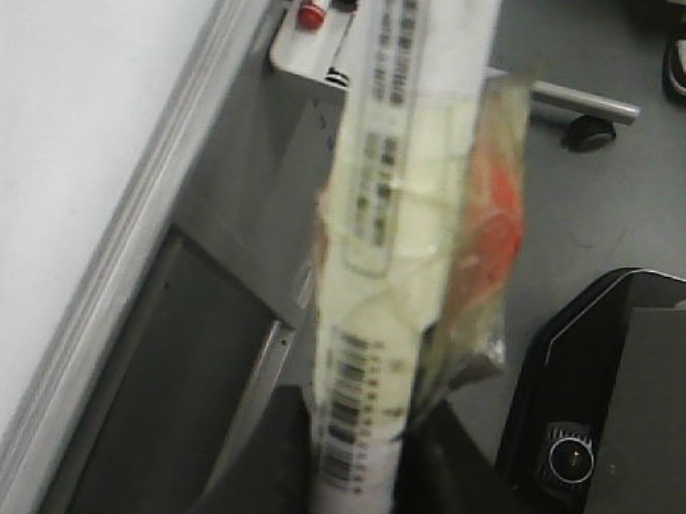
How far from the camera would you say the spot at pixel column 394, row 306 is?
roughly 8.8cm

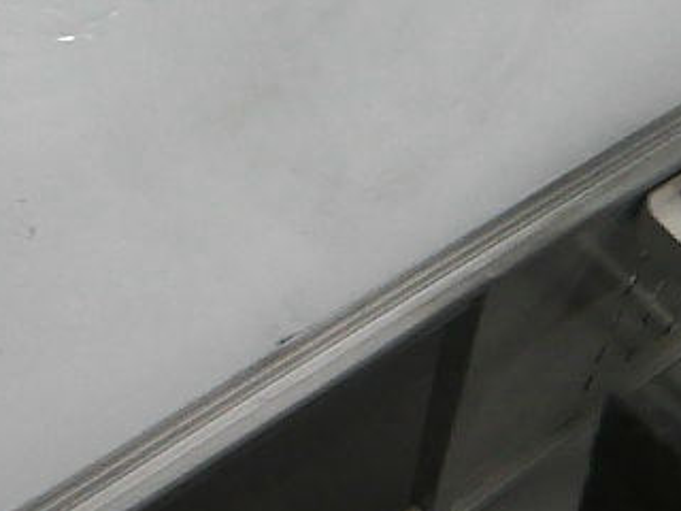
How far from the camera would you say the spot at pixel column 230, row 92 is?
roughly 28.9cm

